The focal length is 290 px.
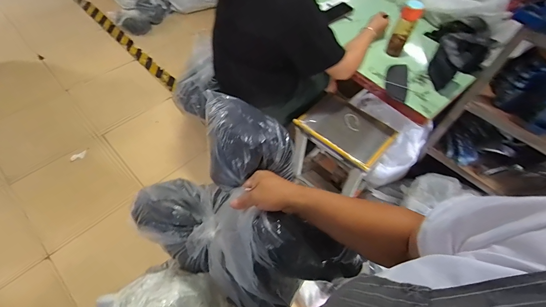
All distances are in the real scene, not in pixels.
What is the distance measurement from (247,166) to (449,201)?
30.0cm

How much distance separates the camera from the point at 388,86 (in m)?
1.029

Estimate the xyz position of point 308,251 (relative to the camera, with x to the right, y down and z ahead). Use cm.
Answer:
(5.9, 16.1, 47.9)

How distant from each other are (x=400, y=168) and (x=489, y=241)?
1.077m

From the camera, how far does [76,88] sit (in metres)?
1.943

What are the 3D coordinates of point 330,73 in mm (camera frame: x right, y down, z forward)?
(213, -299, 1085)

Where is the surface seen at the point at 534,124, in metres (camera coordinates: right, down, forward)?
(0.865, -0.096, 0.965)

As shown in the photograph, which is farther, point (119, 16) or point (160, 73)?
point (119, 16)

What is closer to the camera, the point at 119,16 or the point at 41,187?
the point at 41,187

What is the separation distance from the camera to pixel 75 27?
2.223 meters

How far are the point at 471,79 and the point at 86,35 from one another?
246.3cm

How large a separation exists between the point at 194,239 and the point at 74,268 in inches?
41.61

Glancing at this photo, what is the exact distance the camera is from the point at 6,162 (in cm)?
158.4

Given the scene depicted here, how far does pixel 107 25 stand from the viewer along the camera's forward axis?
2254 millimetres

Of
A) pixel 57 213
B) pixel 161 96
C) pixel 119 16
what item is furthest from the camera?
pixel 119 16

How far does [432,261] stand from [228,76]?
99.3 centimetres

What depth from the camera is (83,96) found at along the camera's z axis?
6.301 ft

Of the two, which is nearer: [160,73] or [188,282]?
[188,282]

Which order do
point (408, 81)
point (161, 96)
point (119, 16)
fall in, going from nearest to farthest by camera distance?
point (408, 81) < point (161, 96) < point (119, 16)

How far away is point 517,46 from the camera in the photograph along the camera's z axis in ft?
3.752

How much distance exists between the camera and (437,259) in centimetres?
27.0

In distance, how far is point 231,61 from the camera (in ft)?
3.510

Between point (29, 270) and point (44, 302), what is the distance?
0.570 feet
